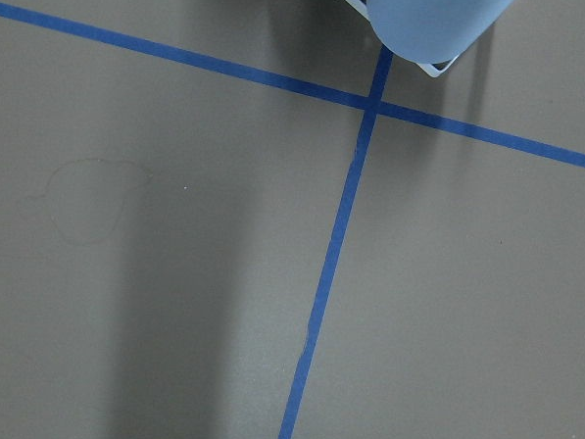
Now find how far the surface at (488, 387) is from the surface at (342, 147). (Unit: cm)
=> 22.4
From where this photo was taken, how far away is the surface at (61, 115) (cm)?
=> 34.2
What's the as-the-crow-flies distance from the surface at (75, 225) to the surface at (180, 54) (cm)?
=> 15.4
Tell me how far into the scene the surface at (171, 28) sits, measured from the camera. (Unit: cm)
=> 33.8
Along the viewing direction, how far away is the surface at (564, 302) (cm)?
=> 35.6
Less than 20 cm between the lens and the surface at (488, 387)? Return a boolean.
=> False
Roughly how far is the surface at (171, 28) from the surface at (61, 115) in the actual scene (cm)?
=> 10.7
